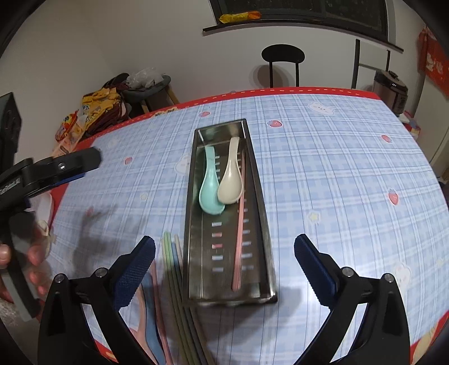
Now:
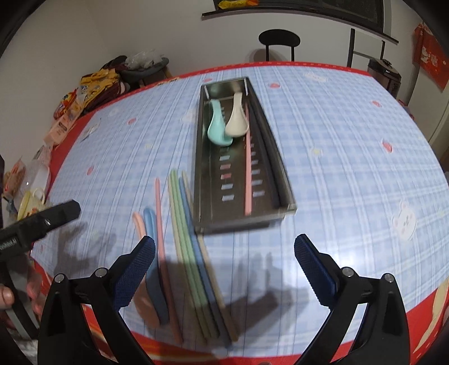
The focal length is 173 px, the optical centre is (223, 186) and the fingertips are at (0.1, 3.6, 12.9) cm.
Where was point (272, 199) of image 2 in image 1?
[259, 275]
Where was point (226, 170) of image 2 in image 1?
[217, 238]
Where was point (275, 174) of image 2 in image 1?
[264, 246]
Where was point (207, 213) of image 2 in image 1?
[197, 287]
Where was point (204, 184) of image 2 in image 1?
[196, 252]
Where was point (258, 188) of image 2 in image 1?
[248, 262]
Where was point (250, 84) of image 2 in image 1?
[247, 128]
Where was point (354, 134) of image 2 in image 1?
[358, 188]
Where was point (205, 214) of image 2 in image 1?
[196, 289]
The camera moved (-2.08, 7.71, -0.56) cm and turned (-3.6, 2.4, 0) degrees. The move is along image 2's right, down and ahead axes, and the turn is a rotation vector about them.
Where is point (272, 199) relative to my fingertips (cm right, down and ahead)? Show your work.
In image 1: (259, 275)
Lens distortion: too large to triangulate
Estimated depth ≈ 19.5 cm
Right of the camera = (x - centre x) · depth / focal length = (272 - 223) · 19.5 / 173 = 5.5 cm
Down from the camera = (y - centre y) · depth / focal length = (199 - 186) · 19.5 / 173 = 1.5 cm
Offset = (right, down, depth) - fingertips = (5.5, 1.5, 19.5) - (0.1, 3.6, 12.9) = (5.4, -2.1, 6.6) cm
Is that point where the fingertips would close? no
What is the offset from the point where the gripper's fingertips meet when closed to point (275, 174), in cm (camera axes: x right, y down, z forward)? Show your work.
In image 1: (264, 246)
Lens distortion: too large to triangulate
Estimated depth ≈ 20.0 cm
Right of the camera = (x - centre x) · depth / focal length = (275 - 223) · 20.0 / 173 = 6.0 cm
Down from the camera = (y - centre y) · depth / focal length = (174 - 186) · 20.0 / 173 = -1.4 cm
Offset = (right, down, depth) - fingertips = (6.0, -1.4, 20.0) - (0.1, 3.6, 12.9) = (5.9, -5.0, 7.1) cm
Is that point where the fingertips would close? no
